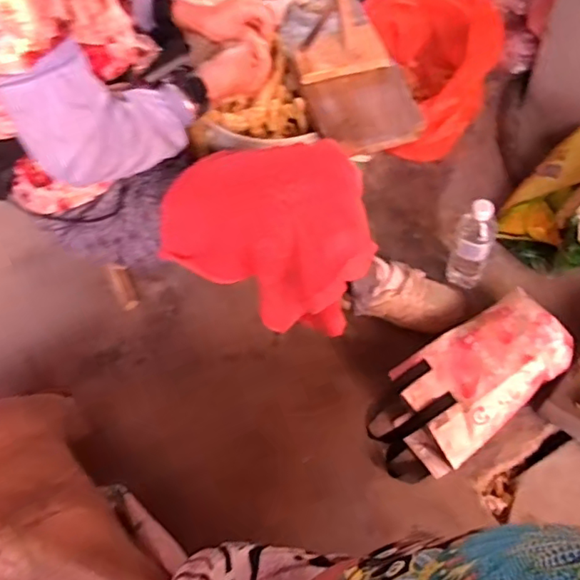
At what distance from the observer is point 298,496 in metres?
0.861

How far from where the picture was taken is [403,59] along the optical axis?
1.366 meters

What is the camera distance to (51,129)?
0.630 metres

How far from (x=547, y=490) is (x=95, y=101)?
0.869 metres

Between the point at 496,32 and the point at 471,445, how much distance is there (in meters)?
0.878

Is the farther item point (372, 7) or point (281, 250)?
point (372, 7)

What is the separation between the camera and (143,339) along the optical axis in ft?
3.498

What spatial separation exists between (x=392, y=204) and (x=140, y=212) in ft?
1.955

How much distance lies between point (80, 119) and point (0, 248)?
27.42 inches

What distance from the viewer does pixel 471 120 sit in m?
1.224

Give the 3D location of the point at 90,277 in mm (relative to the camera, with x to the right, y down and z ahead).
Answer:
(-408, -23, 1156)

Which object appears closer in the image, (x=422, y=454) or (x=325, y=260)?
(x=325, y=260)

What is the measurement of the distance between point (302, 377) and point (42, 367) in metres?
0.482

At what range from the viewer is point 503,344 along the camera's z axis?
33.42 inches

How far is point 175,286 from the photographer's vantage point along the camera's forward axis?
111.7cm

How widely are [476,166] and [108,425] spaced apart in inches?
35.82

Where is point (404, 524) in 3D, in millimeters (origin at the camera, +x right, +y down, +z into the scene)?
(183, 373, 847)

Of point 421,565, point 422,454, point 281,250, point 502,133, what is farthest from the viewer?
point 502,133

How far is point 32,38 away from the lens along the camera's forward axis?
1.859ft

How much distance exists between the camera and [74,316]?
1.107 m

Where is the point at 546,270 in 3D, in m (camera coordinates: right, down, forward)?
(0.481, -0.037, 1.002)

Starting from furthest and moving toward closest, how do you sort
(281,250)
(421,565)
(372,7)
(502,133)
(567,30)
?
(372,7)
(502,133)
(567,30)
(281,250)
(421,565)

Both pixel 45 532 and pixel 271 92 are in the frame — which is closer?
pixel 45 532
